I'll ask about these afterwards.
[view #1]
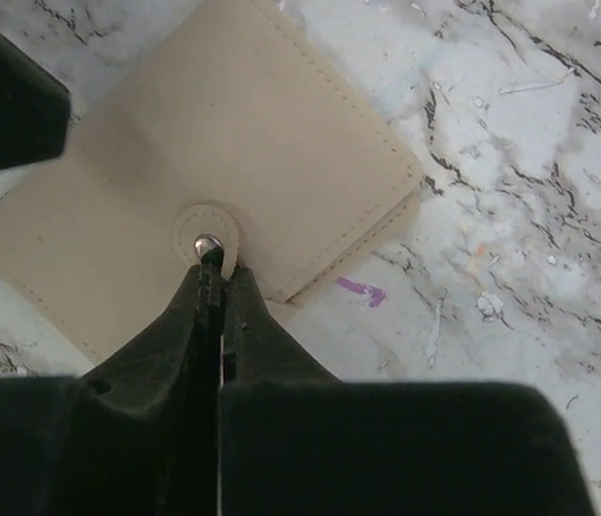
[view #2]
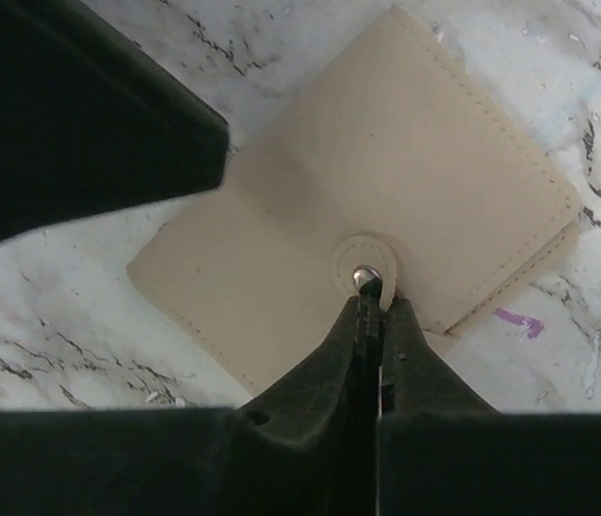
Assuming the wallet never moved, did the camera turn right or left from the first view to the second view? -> left
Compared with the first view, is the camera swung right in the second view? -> no
